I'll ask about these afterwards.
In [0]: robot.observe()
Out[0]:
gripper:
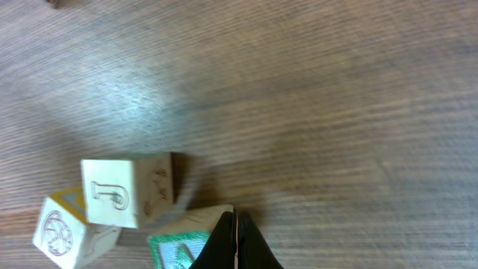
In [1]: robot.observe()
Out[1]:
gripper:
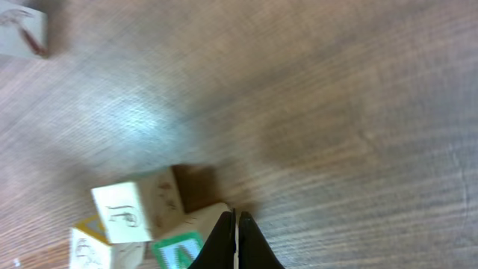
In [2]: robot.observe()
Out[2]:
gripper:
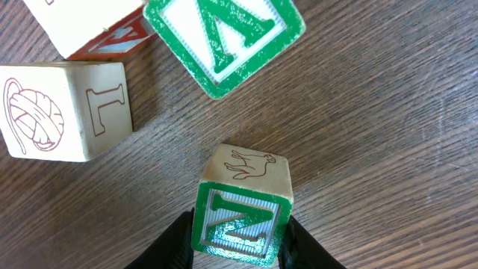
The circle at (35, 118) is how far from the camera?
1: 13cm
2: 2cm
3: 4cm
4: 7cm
4
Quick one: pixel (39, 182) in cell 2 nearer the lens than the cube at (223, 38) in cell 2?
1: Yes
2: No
2
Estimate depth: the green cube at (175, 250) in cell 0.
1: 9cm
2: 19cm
1
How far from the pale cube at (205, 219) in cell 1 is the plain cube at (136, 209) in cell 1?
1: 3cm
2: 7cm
1
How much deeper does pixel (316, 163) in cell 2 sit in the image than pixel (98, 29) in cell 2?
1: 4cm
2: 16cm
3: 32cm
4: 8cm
1
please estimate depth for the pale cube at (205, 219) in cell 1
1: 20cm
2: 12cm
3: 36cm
2
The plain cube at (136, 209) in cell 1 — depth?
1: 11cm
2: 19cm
1
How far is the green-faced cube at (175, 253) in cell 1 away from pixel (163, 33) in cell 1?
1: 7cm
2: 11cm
2
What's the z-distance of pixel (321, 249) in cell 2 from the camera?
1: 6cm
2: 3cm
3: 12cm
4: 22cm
1
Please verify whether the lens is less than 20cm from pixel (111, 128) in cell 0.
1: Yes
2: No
1
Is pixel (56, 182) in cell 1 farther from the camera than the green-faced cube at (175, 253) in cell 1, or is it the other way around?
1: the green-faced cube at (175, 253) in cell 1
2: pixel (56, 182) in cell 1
2
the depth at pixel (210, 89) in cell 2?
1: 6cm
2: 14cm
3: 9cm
1
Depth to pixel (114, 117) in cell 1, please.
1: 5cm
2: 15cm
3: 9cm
2
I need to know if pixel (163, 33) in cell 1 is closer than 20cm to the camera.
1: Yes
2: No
1
